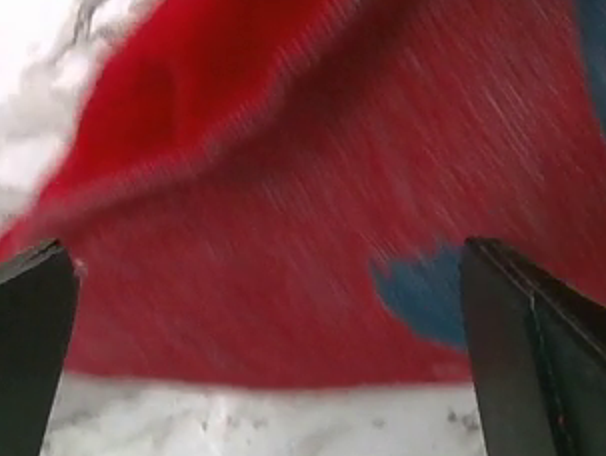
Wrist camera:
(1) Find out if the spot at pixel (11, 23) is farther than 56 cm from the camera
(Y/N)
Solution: N
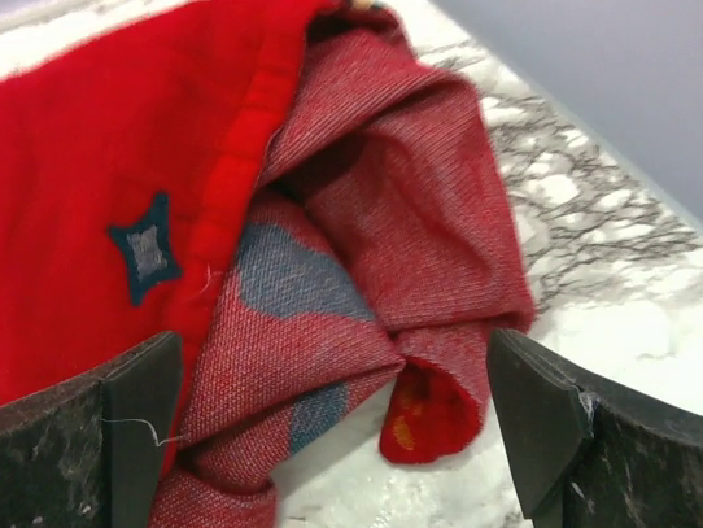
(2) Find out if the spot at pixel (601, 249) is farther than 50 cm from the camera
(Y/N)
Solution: N
